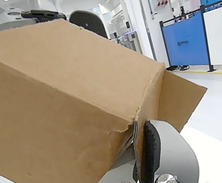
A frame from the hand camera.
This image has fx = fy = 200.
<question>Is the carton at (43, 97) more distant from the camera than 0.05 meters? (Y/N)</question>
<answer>Y</answer>
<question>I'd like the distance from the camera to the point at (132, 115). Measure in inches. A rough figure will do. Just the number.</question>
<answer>3</answer>
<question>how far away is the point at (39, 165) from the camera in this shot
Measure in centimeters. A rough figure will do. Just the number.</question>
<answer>11</answer>
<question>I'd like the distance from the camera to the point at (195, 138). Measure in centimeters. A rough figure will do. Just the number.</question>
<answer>55</answer>
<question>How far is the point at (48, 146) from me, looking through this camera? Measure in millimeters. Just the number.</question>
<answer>104</answer>
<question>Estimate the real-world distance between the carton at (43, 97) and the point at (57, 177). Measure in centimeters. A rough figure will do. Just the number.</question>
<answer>5</answer>
